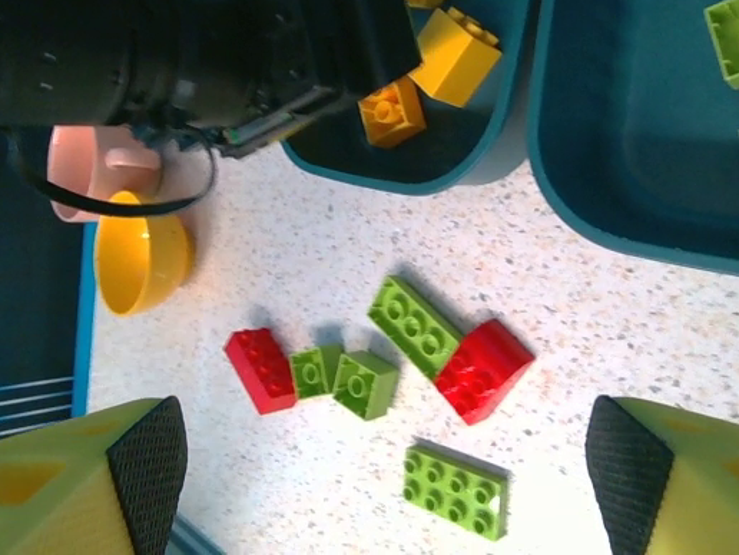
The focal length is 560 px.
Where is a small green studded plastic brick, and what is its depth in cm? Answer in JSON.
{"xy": [447, 486], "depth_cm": 31.4}
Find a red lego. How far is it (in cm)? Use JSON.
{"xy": [491, 360], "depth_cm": 29.2}
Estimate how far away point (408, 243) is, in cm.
35.4
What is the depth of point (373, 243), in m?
0.373
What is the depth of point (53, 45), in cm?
15.9
